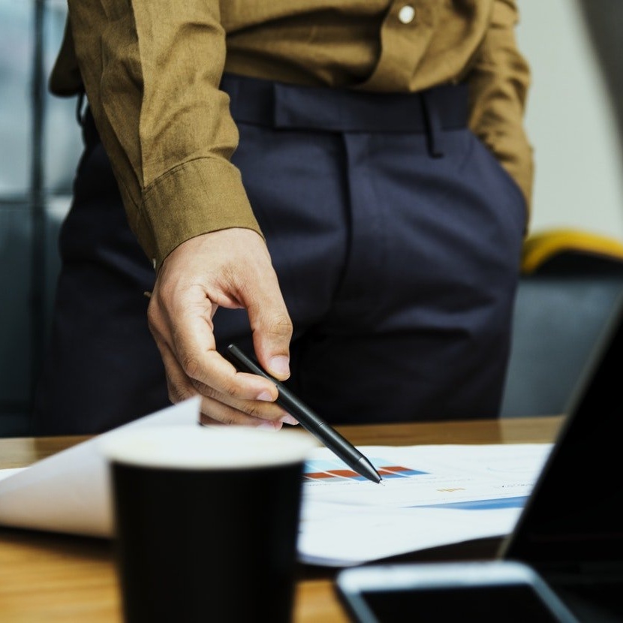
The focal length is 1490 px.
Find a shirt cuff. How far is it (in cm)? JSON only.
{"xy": [192, 206], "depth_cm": 120.6}
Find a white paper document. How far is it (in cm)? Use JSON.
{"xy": [414, 499], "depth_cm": 97.0}
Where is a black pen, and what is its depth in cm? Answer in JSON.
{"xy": [310, 418], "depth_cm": 102.8}
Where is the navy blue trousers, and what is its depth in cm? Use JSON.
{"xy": [335, 254], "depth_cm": 141.6}
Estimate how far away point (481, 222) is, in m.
1.536
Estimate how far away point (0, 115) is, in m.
2.122
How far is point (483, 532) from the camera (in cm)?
90.8
